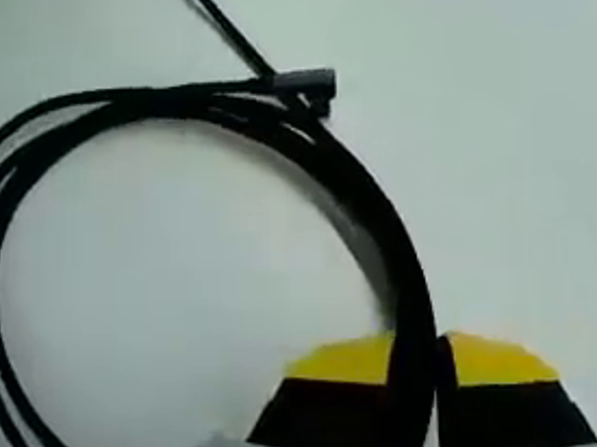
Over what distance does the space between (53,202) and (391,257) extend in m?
0.112

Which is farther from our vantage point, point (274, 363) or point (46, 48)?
point (46, 48)

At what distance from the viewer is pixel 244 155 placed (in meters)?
0.156

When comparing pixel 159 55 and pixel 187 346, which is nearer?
pixel 187 346

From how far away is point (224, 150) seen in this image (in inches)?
6.14

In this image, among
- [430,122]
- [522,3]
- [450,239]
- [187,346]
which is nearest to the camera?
[187,346]

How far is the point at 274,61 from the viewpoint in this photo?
17.8 centimetres

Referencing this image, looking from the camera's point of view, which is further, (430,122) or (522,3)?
(522,3)

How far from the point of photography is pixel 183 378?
0.121 metres

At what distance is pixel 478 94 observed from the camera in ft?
0.613

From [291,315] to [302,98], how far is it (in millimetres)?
77

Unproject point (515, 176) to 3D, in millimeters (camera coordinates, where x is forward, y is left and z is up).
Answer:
(168, -86, 17)

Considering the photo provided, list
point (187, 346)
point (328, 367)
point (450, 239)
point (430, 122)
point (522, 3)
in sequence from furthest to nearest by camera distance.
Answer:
point (522, 3) → point (430, 122) → point (450, 239) → point (187, 346) → point (328, 367)

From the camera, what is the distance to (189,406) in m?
0.118

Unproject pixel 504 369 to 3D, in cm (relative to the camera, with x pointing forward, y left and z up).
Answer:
(8.8, -4.2, -3.3)

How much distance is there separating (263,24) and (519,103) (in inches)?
4.87

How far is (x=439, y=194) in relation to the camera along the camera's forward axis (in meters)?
0.160

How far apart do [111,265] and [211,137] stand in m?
0.057

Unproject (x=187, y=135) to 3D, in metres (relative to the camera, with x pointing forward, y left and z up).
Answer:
(0.156, 0.040, 0.029)

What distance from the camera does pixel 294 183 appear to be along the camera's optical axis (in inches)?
6.08

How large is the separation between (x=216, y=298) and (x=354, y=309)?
4.1 cm

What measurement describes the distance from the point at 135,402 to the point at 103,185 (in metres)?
0.068

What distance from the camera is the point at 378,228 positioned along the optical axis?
14.5cm
